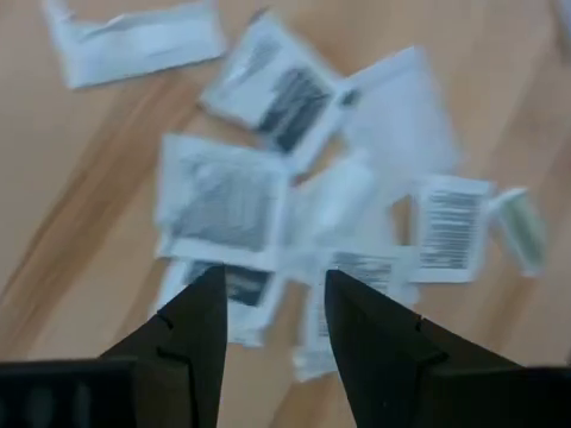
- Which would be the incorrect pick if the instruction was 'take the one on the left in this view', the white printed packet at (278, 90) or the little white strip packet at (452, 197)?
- the little white strip packet
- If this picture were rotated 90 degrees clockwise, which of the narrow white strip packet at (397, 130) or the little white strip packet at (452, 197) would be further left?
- the little white strip packet
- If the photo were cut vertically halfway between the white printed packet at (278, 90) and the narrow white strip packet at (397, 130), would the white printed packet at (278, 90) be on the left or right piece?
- left
